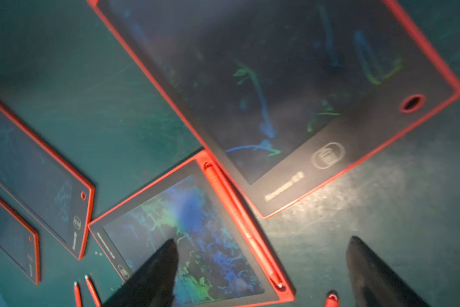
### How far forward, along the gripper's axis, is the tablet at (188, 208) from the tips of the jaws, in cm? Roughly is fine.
8 cm

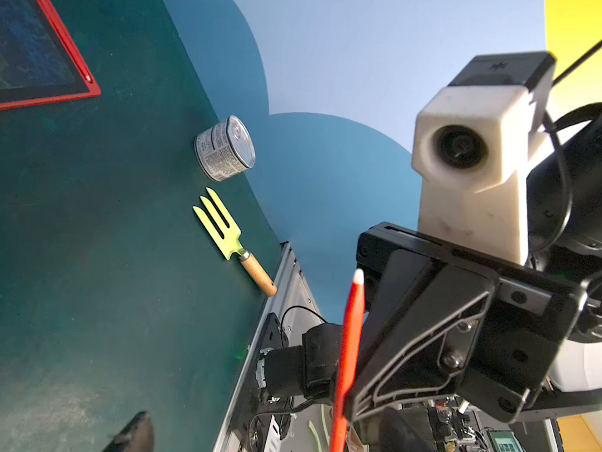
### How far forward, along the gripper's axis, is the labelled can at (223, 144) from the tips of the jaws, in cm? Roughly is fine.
36 cm

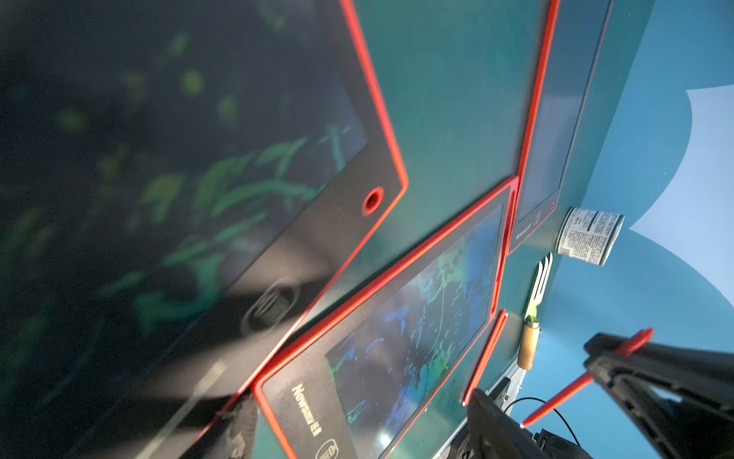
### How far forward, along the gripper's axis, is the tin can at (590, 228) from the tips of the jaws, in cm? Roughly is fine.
27 cm

